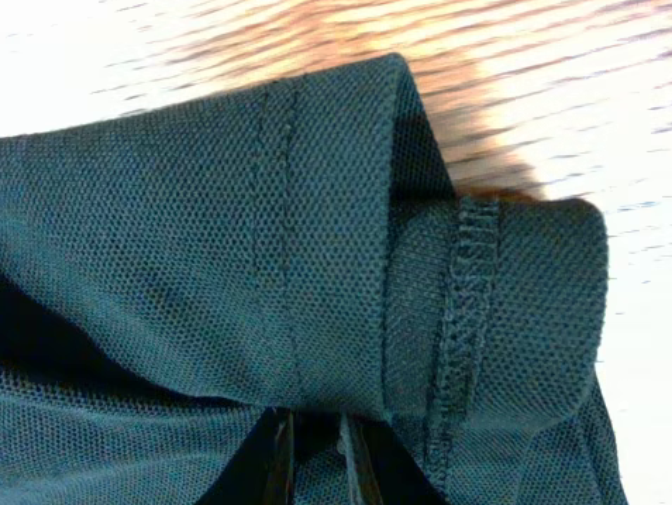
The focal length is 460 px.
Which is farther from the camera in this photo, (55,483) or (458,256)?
(55,483)

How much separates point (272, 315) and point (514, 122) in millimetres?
54

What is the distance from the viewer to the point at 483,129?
82mm

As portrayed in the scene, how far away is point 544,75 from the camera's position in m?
0.08

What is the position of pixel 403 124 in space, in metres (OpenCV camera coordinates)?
(0.011, -0.020, 0.073)

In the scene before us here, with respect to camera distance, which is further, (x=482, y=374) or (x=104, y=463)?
(x=104, y=463)

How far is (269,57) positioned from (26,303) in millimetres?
65

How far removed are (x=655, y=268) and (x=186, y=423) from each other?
9.7 centimetres

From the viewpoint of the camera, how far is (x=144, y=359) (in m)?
0.08

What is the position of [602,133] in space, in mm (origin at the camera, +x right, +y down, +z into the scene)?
(47, -21, 81)

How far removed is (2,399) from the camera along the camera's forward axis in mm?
94

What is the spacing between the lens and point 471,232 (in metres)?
0.07

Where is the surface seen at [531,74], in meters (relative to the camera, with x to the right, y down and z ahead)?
(0.034, -0.031, 0.079)

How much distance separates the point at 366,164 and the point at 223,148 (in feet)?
0.07

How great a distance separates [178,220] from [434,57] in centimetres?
5.1

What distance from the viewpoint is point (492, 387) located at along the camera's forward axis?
2.68 inches

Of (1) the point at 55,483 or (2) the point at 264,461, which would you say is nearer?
(2) the point at 264,461

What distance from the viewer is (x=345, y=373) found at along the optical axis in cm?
7.4

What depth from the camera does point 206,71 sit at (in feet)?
0.27

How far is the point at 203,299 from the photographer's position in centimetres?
7.3

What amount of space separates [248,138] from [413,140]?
2.7 centimetres
